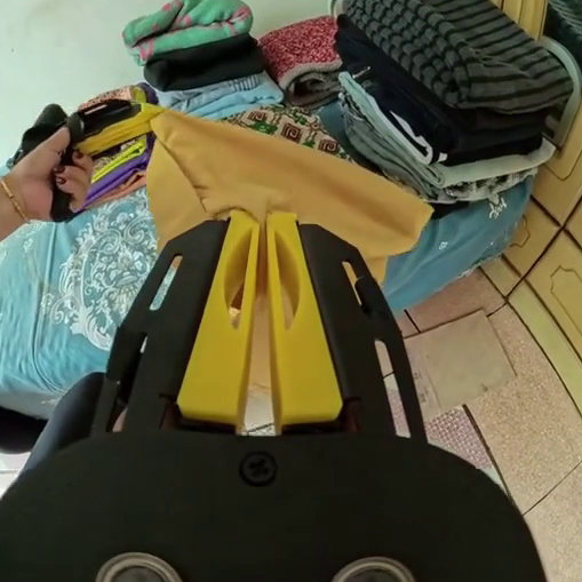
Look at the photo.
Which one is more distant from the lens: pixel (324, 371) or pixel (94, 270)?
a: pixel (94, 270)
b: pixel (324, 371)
a
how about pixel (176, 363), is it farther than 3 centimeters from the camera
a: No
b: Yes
b
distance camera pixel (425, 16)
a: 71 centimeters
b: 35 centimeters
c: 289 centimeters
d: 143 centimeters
b
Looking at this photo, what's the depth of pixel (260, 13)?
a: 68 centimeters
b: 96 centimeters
b
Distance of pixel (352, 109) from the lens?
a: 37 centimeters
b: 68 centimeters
b
